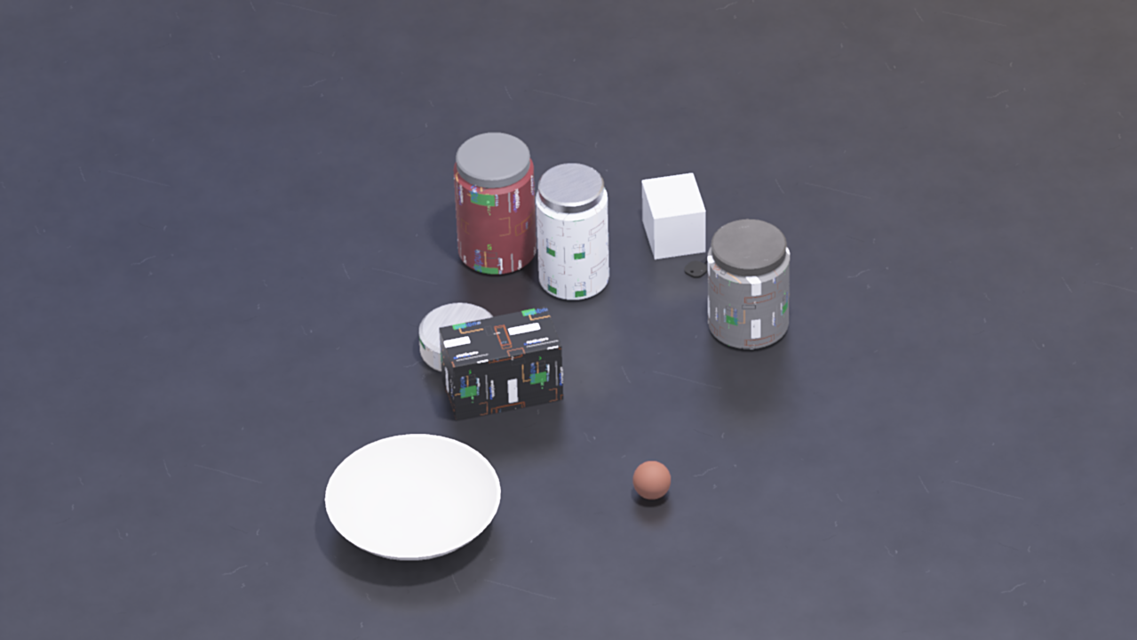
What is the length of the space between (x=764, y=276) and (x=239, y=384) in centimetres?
58.2

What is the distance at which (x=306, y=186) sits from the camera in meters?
4.71

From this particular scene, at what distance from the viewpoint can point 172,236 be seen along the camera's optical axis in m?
4.65

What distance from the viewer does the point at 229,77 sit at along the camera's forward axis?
4.86 metres

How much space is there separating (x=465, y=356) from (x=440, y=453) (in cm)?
11.0

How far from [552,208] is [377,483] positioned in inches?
14.66

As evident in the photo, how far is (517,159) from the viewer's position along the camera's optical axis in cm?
451.6

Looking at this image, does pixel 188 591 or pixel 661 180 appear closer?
pixel 188 591

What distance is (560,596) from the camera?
13.833 ft

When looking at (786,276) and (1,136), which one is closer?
(786,276)

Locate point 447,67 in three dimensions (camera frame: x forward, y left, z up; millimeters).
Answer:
(4867, 143, 299)

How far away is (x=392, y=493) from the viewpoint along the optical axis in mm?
4328

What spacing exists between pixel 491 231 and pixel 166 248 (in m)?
0.38

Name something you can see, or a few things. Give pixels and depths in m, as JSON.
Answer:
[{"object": "key", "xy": [696, 268], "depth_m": 4.582}, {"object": "jar", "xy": [495, 204], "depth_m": 4.513}]

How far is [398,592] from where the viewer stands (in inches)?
166.41

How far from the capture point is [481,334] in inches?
173.14

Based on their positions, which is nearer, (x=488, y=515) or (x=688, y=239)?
(x=488, y=515)

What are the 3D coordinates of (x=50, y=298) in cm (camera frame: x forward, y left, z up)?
(457.9, 57.7, 2.4)
